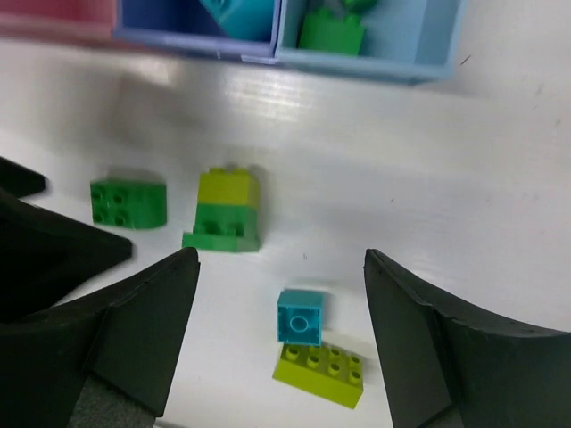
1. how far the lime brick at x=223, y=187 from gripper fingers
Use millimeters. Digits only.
83
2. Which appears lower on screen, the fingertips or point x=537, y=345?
Point x=537, y=345
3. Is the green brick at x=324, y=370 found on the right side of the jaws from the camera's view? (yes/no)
Yes
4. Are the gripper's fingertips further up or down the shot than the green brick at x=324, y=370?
Up
